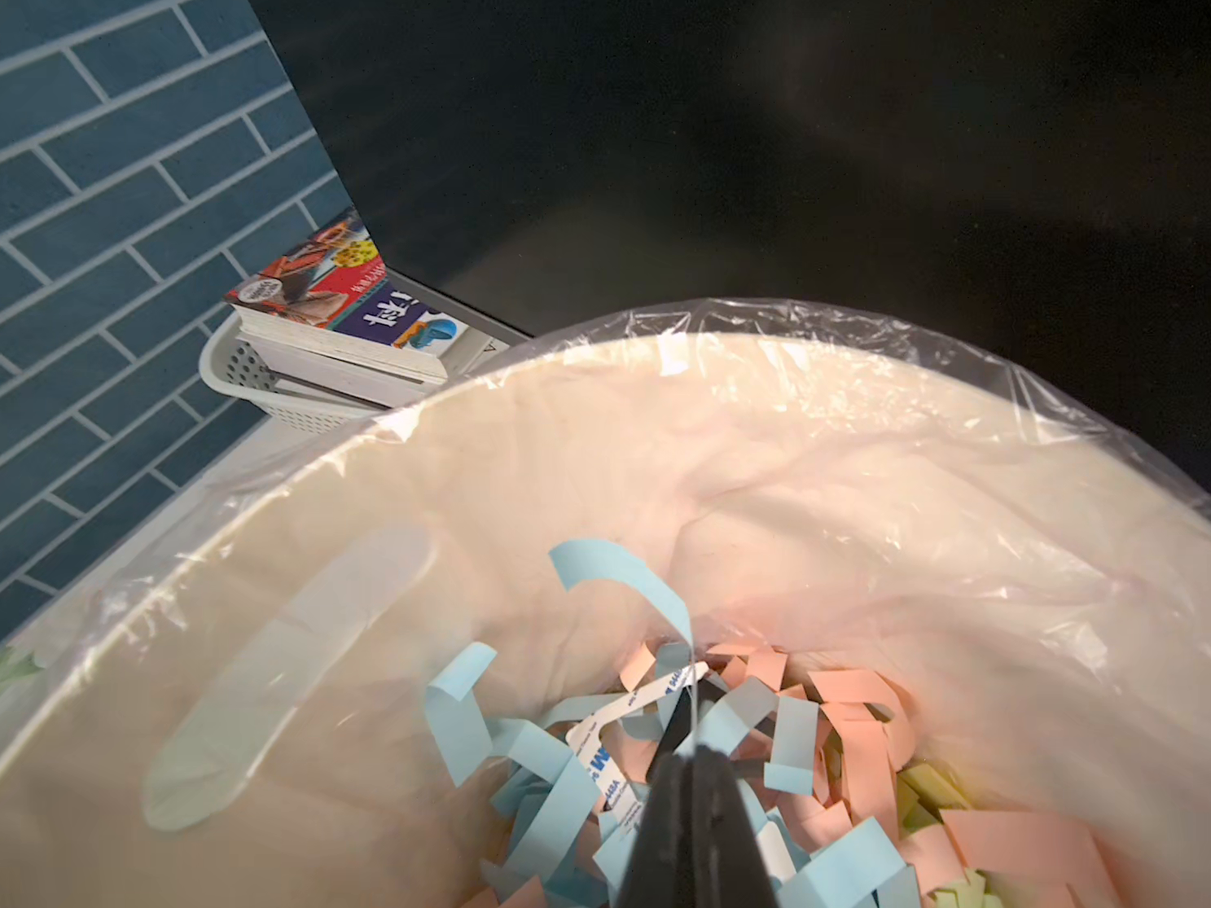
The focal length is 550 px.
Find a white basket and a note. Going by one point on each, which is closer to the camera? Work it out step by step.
White basket: at (234, 374), depth ≈ 52.8 cm
Note: at (788, 771), depth ≈ 23.8 cm
Compare the depths: 23.8 < 52.8
Closer: note
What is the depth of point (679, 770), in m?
0.084
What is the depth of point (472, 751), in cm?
23.1
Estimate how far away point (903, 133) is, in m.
0.144
